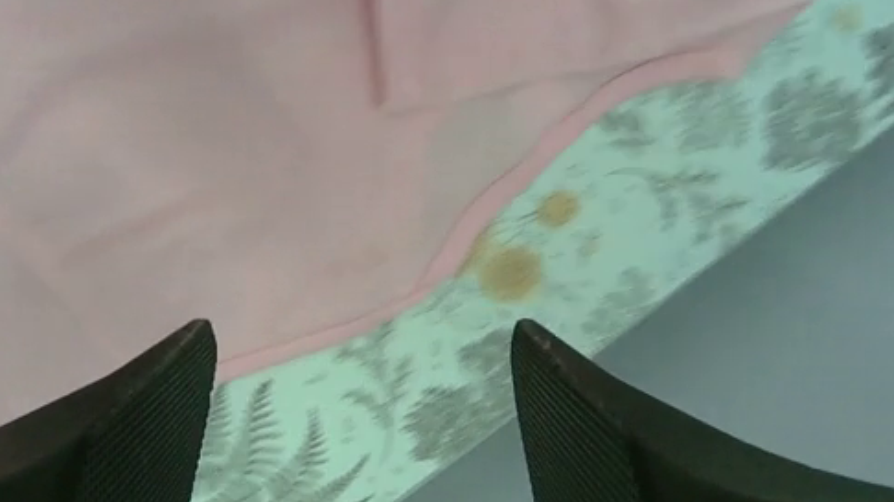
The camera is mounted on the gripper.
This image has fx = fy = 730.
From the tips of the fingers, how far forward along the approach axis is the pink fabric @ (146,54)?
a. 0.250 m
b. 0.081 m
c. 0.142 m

c

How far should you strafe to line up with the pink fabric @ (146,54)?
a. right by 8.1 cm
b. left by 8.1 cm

b

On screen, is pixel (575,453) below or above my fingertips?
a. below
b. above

a

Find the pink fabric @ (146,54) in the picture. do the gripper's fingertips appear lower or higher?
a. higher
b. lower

b

